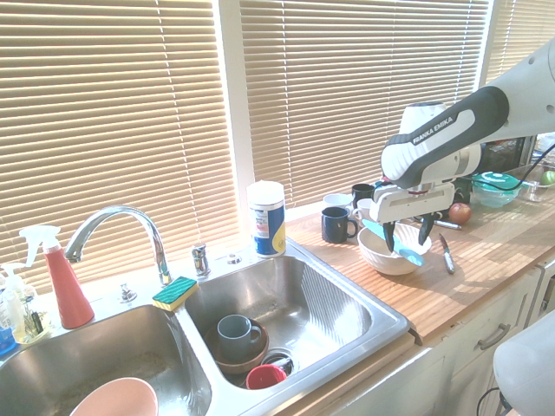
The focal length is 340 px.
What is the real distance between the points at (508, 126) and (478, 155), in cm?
18.1
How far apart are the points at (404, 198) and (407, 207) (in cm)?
2.6
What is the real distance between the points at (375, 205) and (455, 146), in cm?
27.8
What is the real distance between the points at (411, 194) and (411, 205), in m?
0.035
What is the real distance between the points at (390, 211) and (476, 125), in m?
0.331
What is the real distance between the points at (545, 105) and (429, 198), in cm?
38.8
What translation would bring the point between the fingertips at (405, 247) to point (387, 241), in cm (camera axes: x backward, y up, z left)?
2.3, 1.7, 5.2
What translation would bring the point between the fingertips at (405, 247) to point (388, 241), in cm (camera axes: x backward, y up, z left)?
2.8, 1.8, 5.2
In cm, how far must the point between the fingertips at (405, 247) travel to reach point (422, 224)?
7.1
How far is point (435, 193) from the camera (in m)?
0.780
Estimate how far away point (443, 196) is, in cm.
78.6
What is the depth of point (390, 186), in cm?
75.5
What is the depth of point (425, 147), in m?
0.542
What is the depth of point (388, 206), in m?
0.760
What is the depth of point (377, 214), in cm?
76.2
